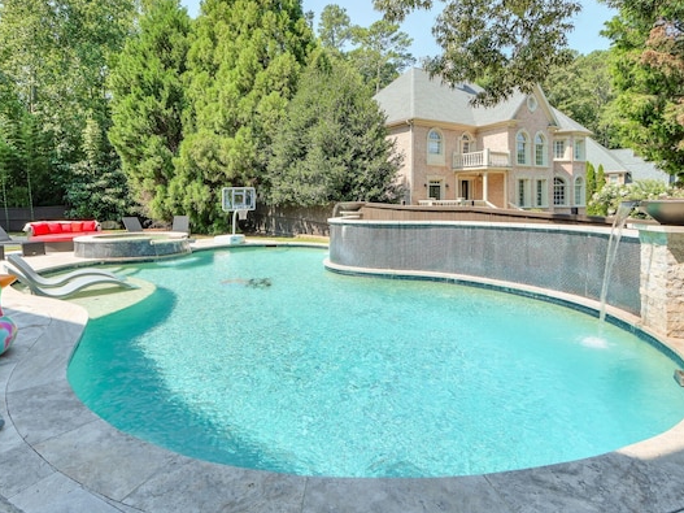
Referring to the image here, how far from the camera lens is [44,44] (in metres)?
26.9

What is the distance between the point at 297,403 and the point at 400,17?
7858 millimetres

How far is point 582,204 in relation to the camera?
3104 cm

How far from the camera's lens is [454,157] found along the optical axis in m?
25.6

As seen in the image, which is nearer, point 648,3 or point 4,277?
point 4,277

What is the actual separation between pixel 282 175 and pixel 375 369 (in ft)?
52.9

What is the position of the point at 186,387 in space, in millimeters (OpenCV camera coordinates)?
(-1654, 1389, 4518)

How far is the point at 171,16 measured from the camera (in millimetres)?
22125

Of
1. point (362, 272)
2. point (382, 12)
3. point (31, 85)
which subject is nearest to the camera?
point (382, 12)

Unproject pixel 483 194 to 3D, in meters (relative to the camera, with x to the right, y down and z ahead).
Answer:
(8.30, -3.68, 26.01)

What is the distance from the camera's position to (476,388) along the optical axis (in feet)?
15.2

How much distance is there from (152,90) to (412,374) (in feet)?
72.7

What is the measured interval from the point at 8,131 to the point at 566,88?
4642 centimetres

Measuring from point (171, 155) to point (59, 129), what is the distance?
8.12m

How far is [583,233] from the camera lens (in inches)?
292

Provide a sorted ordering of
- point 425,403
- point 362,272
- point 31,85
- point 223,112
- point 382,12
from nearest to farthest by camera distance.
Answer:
1. point 425,403
2. point 382,12
3. point 362,272
4. point 223,112
5. point 31,85

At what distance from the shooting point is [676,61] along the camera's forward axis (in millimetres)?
10638

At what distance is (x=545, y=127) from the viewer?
28.7 meters

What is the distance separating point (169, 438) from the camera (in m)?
3.53

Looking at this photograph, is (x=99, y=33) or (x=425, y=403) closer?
(x=425, y=403)

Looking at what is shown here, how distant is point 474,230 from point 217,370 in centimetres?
656

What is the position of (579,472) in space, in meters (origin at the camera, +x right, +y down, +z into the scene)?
(1.39, 1.27, 2.66)

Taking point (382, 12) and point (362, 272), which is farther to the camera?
point (362, 272)
